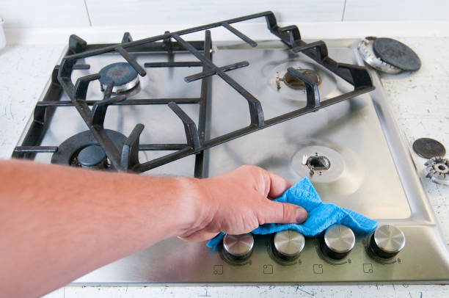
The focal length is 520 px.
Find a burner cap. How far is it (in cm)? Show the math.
Location: (86, 150)
Edge pixels: (51, 157), (124, 143)
Apparent size = sqrt((124 - 51)**2 + (157 - 143)**2) = 74 px
Physical size ~ 11.5 cm
Distance from the camera = focal length * physical size / apparent size = 520 * 11.5 / 74 = 80.8 cm
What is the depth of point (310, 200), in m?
0.71
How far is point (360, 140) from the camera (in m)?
0.86
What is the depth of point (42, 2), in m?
1.10
